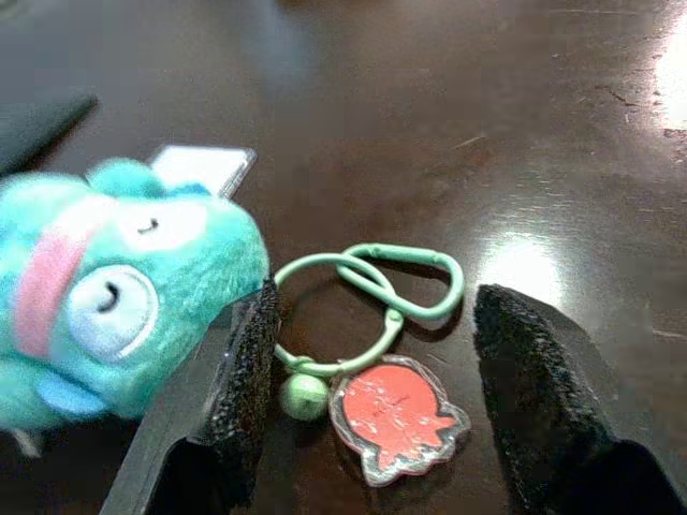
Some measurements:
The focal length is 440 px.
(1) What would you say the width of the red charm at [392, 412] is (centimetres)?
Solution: Around 2.5 centimetres
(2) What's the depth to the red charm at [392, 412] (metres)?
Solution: Around 0.097 metres
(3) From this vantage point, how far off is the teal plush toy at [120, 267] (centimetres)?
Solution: Around 10.0 centimetres
